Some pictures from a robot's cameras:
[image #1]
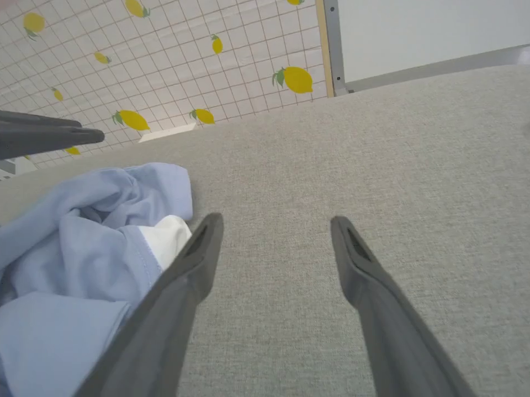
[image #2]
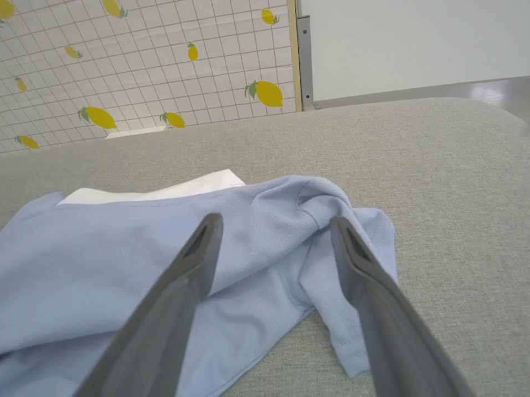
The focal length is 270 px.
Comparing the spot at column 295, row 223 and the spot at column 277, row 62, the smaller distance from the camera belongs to the spot at column 295, row 223.
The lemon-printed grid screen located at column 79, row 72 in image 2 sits 84.0 centimetres from the camera.
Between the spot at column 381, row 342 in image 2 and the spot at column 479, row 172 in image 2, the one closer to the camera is the spot at column 381, row 342 in image 2.
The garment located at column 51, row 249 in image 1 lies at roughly 20.8 centimetres from the camera.
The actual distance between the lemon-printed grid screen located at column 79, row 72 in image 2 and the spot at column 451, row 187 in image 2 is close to 103.8 centimetres.
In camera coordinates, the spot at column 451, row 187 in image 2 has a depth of 25.9 centimetres.
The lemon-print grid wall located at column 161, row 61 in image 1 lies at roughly 82.3 centimetres from the camera.
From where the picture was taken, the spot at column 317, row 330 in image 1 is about 16.9 centimetres away.
